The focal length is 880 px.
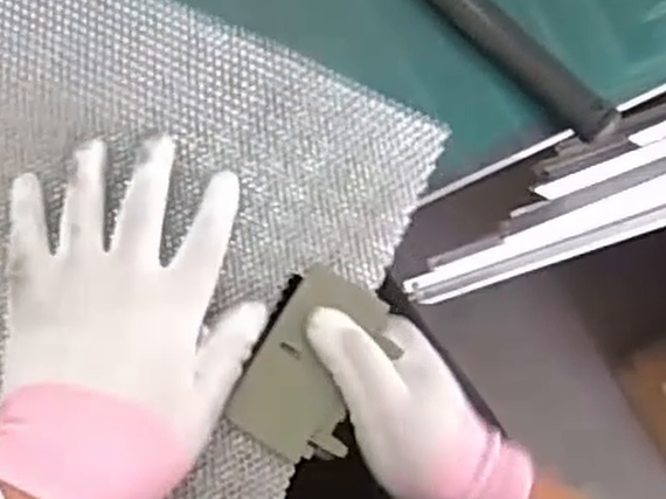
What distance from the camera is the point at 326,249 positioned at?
43.8 cm

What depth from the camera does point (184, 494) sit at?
16.15 inches

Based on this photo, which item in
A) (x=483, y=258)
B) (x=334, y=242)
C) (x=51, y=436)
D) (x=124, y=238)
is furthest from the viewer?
(x=483, y=258)

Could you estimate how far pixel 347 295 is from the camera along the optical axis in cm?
43.0

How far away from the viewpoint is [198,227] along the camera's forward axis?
1.339 feet

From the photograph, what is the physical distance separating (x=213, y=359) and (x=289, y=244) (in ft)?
0.24

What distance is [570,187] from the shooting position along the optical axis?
0.67 meters

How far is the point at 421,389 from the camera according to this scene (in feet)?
1.37

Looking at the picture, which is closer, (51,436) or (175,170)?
(51,436)

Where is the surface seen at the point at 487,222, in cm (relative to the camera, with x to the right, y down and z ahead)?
(11.2, -2.1, 68.3)

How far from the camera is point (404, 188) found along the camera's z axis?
1.469ft

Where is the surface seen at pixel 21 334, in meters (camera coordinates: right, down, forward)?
(-0.138, 0.038, 0.380)

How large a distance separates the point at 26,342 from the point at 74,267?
0.04 m

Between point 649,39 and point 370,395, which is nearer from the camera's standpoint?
point 370,395

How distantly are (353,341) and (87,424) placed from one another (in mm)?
123

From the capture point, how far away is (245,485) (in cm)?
41.5

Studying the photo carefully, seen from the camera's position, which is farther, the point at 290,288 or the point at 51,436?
the point at 290,288

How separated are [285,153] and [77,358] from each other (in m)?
0.15

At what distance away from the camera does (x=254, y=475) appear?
41.6 cm

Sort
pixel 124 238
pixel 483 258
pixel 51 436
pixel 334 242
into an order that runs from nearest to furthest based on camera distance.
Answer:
pixel 51 436 < pixel 124 238 < pixel 334 242 < pixel 483 258

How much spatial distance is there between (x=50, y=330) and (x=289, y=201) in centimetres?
13.4

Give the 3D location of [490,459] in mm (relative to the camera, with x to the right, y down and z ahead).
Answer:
(69, 95, 426)

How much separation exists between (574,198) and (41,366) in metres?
0.43
